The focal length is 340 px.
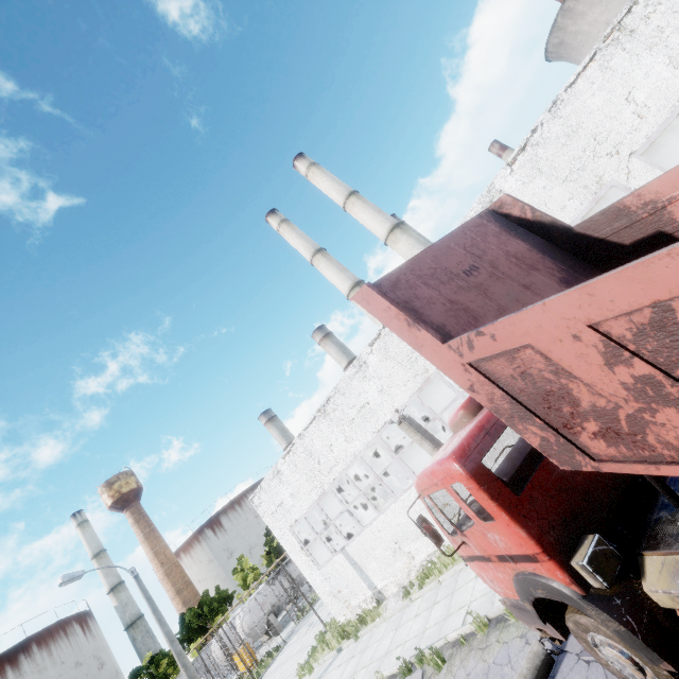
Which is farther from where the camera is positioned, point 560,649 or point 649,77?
point 649,77

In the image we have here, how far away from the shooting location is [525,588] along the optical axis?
473cm

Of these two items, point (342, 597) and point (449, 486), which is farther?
point (342, 597)

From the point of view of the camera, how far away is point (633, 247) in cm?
427

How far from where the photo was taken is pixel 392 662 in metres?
10.4

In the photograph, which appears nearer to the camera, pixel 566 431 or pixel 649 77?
pixel 566 431

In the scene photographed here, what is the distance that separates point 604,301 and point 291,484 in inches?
705

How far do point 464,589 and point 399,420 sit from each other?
6656 mm

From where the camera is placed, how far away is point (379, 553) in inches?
605

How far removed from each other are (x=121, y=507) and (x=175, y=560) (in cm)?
1671

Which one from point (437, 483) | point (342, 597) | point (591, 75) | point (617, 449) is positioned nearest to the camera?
point (617, 449)

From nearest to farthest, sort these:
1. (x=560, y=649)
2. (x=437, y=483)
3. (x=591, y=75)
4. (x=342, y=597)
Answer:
(x=437, y=483) < (x=560, y=649) < (x=591, y=75) < (x=342, y=597)

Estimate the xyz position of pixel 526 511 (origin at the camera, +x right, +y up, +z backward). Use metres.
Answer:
(2.39, -2.20, -4.34)

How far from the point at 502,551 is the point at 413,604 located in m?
10.3

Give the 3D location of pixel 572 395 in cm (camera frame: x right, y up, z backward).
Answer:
(177, -42, -257)

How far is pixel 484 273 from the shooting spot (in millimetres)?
4426

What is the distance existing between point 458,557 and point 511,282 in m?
12.2

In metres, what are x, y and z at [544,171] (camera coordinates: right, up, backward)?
(6.41, 5.25, -10.59)

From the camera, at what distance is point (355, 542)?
52.4 ft

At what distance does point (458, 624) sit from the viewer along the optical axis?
899 cm

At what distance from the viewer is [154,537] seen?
239 feet

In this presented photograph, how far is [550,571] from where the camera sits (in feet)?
13.7

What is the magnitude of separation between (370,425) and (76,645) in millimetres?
112602
